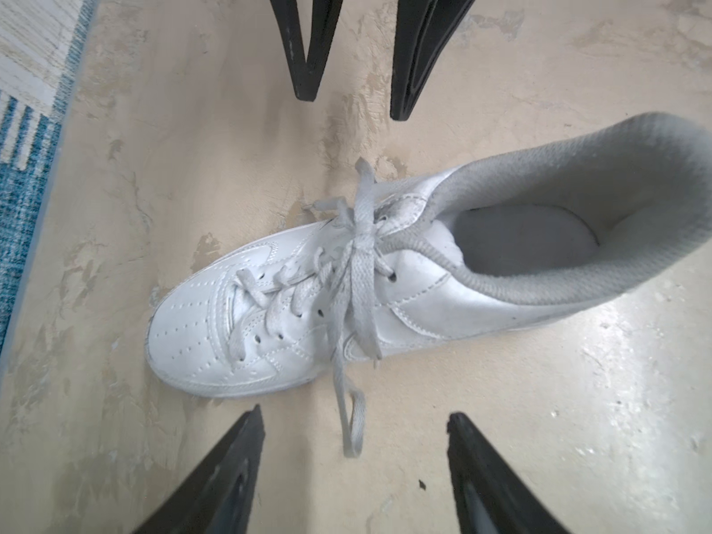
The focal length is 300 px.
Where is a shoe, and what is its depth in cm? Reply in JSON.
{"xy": [556, 251], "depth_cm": 15.8}
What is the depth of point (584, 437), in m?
0.17
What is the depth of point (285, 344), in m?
0.14
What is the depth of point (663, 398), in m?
0.17
